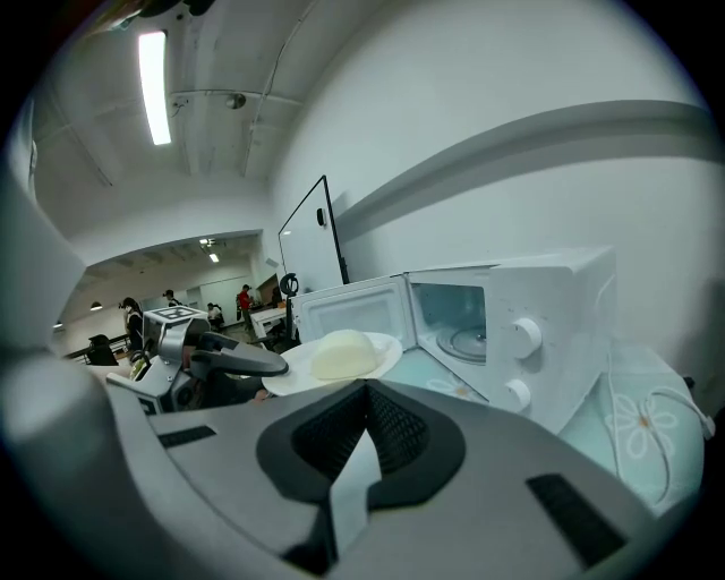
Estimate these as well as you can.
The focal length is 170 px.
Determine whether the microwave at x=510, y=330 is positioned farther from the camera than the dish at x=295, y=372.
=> No.
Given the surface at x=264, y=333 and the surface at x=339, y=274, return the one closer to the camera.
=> The surface at x=339, y=274.
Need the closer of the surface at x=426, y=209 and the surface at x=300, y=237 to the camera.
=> The surface at x=426, y=209.
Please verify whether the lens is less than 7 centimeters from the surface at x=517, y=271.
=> No.
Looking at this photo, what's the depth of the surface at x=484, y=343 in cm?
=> 37.4 centimeters.
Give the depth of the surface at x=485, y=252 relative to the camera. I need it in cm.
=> 68.4 centimeters.
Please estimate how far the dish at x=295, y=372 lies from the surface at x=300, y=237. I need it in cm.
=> 146.8 centimeters.
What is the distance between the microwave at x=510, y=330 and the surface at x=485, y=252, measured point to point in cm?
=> 70.7 centimeters.
